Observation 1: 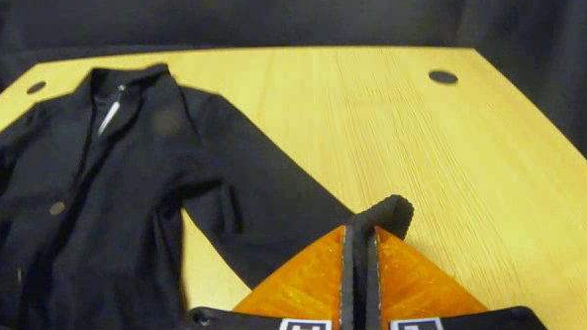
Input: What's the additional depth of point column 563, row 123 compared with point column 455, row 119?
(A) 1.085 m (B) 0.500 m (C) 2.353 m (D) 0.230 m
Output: D
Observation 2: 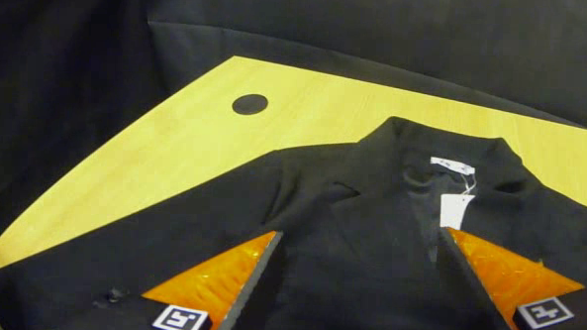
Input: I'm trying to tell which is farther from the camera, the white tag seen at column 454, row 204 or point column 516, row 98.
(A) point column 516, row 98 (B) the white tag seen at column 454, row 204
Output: A
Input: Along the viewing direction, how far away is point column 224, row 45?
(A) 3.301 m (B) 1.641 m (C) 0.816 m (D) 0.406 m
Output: C
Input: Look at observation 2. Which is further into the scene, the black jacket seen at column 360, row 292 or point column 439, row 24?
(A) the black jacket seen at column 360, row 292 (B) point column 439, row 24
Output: B
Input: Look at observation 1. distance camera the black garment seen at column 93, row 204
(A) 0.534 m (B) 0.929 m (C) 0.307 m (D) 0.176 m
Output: C
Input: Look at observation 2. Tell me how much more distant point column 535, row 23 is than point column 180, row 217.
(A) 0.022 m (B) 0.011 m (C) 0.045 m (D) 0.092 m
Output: D
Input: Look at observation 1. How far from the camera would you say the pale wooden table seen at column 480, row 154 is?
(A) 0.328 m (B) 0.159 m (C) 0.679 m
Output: A
